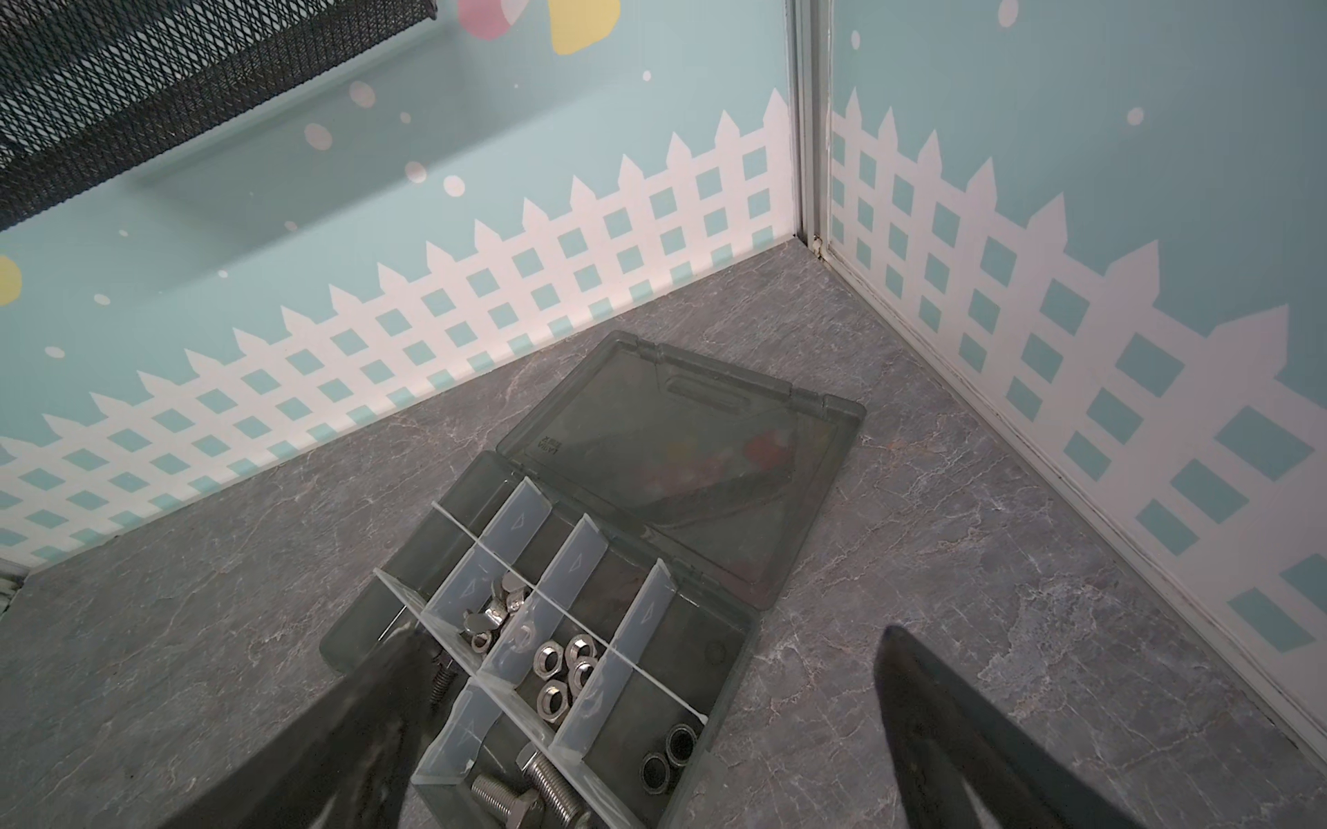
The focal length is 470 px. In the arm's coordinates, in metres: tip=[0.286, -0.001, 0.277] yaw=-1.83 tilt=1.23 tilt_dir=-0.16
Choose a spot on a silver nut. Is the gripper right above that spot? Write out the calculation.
Silver nut: at (550, 651)
Spot straight below the gripper: (770, 791)
Error right in the picture ≈ -0.154 m
Error up in the picture ≈ 0.083 m
Picture right, in the arm's axes = (cos(yaw), sin(yaw)) = (cos(-1.83), sin(-1.83)) = (-0.256, -0.967)
Picture up, in the arm's axes = (-sin(yaw), cos(yaw)) = (0.967, -0.256)
Move = error right * picture right + error up * picture up = -0.154 * (-0.256, -0.967) + 0.083 * (0.967, -0.256) = (0.120, 0.128) m
New position = tip + move = (0.286, -0.001) + (0.120, 0.128) = (0.406, 0.127) m
Length of the move = sqrt(0.120^2 + 0.128^2) = 0.175 m
Lined up (within 0.02 m)? 0.175 >= 0.02, so no
